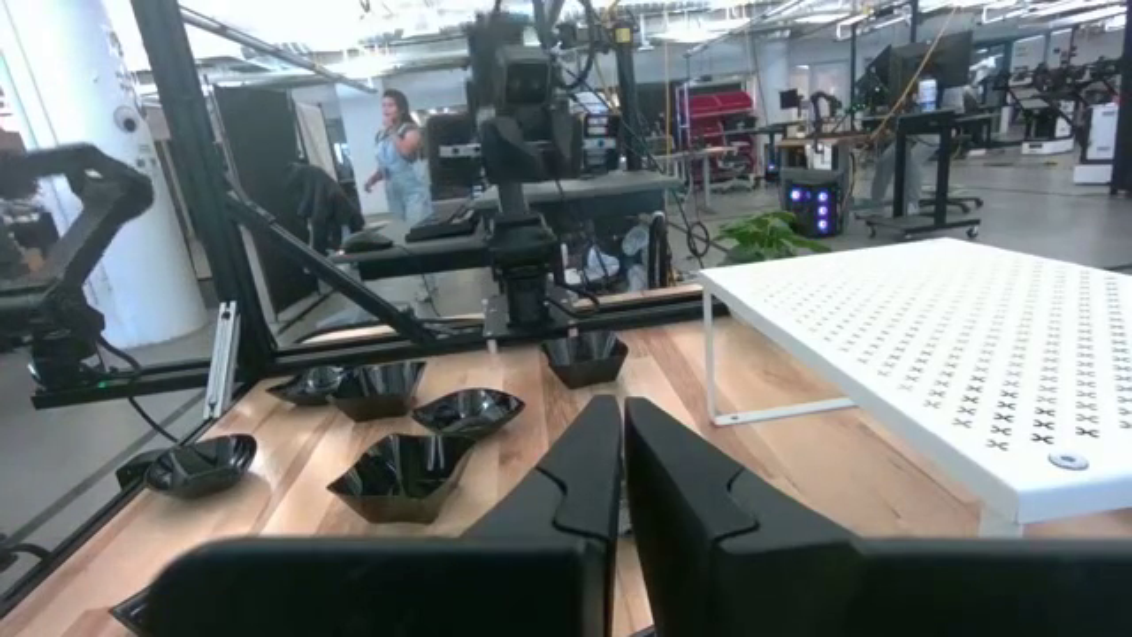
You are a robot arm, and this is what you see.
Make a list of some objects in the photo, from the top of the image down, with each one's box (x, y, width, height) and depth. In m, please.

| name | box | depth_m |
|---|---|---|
| black monitor | [886, 30, 87, 76] | 3.880 |
| black monitor | [865, 44, 28, 41] | 3.950 |
| green potted plant | [722, 212, 109, 53] | 0.714 |
| white perforated metal shelf | [700, 239, 432, 285] | 0.240 |
| black plastic bowl | [541, 331, 89, 58] | 0.635 |
| black plastic bowl | [331, 361, 95, 60] | 0.596 |
| black plastic bowl | [267, 366, 78, 41] | 0.625 |
| black plastic bowl | [412, 389, 113, 52] | 0.523 |
| black plastic bowl | [327, 434, 147, 90] | 0.458 |
| black plastic bowl | [145, 434, 113, 65] | 0.475 |

